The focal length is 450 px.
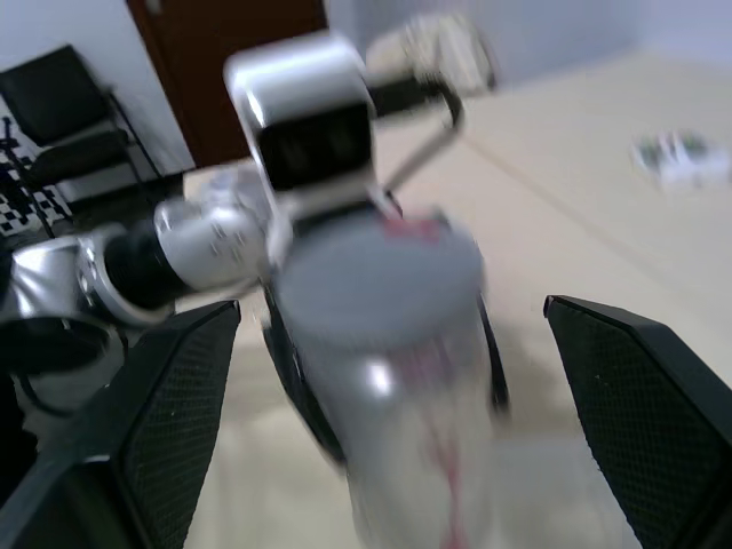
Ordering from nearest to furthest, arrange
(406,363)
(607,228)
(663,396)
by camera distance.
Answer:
(663,396)
(406,363)
(607,228)

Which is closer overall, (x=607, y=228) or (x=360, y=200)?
(x=360, y=200)

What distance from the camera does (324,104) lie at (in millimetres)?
147

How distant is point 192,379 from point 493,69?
4.233ft

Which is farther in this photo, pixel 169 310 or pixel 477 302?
pixel 169 310

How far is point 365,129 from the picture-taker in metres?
0.160

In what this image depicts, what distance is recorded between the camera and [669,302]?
0.333 meters

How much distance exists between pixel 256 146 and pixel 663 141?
493 millimetres

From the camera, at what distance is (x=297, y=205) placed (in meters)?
0.180

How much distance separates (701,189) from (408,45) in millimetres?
1074

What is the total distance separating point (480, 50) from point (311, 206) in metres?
1.195

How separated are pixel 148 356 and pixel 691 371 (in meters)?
0.082

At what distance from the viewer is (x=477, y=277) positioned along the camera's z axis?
104 millimetres

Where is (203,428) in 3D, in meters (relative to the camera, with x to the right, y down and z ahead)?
(-0.027, 0.028, 0.080)

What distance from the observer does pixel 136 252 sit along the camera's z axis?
252 millimetres

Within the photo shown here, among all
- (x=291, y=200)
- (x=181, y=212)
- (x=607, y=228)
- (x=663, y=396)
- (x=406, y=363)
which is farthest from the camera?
(x=607, y=228)

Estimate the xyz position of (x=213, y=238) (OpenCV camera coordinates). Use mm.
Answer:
(-78, -18, 245)

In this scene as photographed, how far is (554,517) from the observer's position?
237 millimetres

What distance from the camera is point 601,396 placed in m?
0.081

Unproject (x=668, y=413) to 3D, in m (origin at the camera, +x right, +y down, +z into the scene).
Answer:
(0.045, 0.021, 0.064)

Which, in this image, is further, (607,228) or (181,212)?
(607,228)

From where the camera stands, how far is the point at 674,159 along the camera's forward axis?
44.1 centimetres

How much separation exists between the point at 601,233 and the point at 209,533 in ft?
1.287
